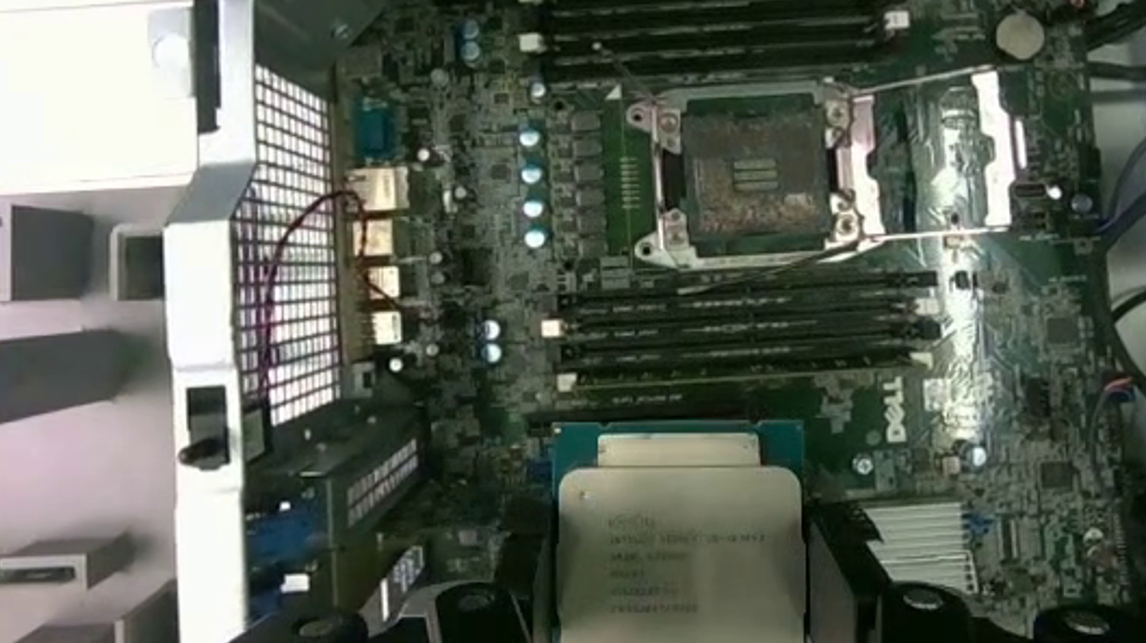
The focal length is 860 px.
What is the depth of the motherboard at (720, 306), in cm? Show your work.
True size ≈ 30.2 cm
Opposite edges: (360, 332), (1097, 280)
Size in pixels = √((1097 - 360)² + (332 - 280)²) = 739 px
Depth = focal length × true size / size in pixels = 860 × 30.2 / 739 = 35.1 cm
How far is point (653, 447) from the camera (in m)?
0.15
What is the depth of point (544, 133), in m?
0.36
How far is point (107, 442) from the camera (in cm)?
36.4
